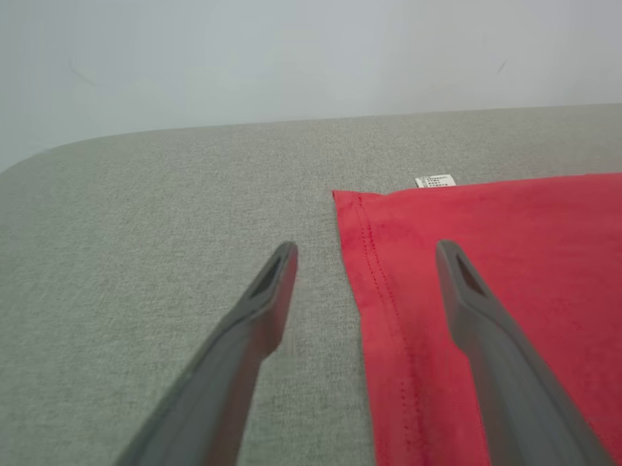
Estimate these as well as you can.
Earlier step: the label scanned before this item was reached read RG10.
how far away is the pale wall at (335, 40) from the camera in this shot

447 millimetres

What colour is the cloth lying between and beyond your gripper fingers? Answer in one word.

Red

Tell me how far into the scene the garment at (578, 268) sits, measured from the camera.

155 millimetres

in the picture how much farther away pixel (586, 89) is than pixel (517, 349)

400 millimetres

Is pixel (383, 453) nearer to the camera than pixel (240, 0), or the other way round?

Pixel (383, 453)

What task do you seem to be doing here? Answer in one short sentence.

I seem to be handling a piece of cloth laid on a flat surface, perhaps to pick it up or fold it.

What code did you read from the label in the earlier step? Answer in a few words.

The code was RG10.

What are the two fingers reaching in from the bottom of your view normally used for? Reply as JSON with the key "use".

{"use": "gripping and holding objects"}

